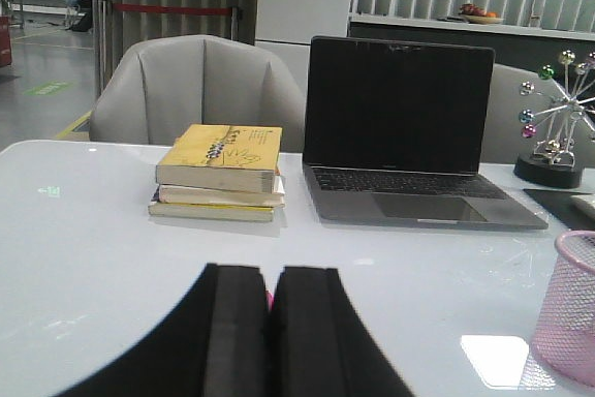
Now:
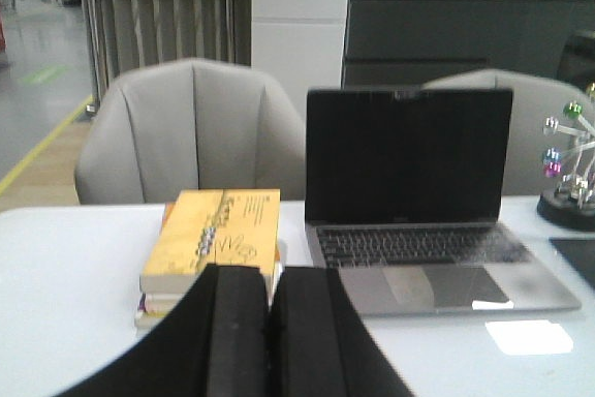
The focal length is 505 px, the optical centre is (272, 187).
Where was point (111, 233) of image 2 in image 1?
[124, 159]
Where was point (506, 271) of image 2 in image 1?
[483, 202]
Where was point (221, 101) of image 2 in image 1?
[228, 74]
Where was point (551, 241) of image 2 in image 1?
[524, 190]
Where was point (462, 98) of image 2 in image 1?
[448, 55]
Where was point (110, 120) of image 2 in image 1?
[125, 77]
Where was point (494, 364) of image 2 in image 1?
[467, 255]
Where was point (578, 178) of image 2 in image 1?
[551, 141]
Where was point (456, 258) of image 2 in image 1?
[437, 192]
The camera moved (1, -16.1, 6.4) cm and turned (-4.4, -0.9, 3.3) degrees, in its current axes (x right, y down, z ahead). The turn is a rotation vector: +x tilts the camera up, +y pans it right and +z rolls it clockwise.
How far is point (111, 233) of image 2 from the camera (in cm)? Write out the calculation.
Match in image 1: (124, 159)
Lens distortion: small
Corrected for the turn = (124, 159) rotated by (4.4, 0.9, -3.3) degrees = (129, 128)
Parallax in y = 128 - 233 = -105 px
Pixels from centre = 128 - 187 = -59 px
Depth = (focal length · move down - pixels from centre · move ahead) / parallax = (505 · (-16.1) - (-59) · 6.4) / (-105) = (-8130.5 - (-377.6)) / (-105) = -7752.9 / (-105) = 73.8 cm
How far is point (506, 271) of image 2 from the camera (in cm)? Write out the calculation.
Match in image 1: (483, 202)
Lens distortion: small
Corrected for the turn = (483, 202) rotated by (4.4, 0.9, -3.3) degrees = (492, 151)
Parallax in y = 151 - 271 = -120 px
Pixels from centre = 151 - 187 = -36 px
Depth = (focal length · move down - pixels from centre · move ahead) / parallax = (505 · (-16.1) - (-36) · 6.4) / (-120) = (-8130.5 - (-230.4)) / (-120) = -7900.1 / (-120) = 65.8 cm
